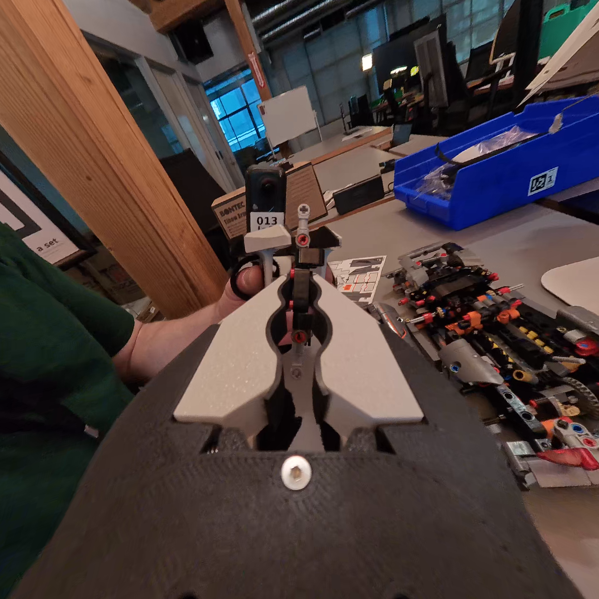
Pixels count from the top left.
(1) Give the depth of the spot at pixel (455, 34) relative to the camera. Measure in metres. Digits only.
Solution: 4.92
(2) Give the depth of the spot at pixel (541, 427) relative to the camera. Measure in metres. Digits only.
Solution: 0.16
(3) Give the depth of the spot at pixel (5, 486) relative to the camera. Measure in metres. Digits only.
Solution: 0.21
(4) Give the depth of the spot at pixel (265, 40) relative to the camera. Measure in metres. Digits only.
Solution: 4.87
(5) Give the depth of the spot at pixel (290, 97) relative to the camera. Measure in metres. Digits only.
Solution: 3.92
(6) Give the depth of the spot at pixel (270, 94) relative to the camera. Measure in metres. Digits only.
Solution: 4.21
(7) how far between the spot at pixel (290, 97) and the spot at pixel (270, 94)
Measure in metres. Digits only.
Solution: 0.54
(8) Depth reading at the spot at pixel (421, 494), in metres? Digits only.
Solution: 0.05
